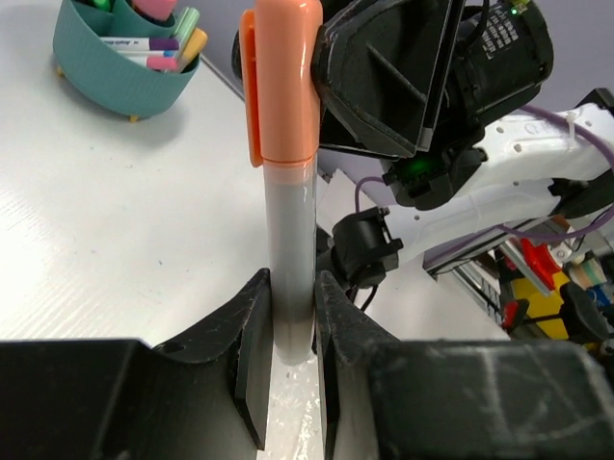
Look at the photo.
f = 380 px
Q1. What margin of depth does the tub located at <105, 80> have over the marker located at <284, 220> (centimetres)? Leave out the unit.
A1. 29.3

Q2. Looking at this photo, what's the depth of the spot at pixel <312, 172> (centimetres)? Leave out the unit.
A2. 11.7

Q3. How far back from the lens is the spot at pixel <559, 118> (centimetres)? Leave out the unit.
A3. 35.1

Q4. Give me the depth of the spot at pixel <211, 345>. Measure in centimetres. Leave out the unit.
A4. 7.5

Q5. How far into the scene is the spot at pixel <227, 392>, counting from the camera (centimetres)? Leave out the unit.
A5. 4.9

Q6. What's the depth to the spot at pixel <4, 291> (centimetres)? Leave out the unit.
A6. 30.2

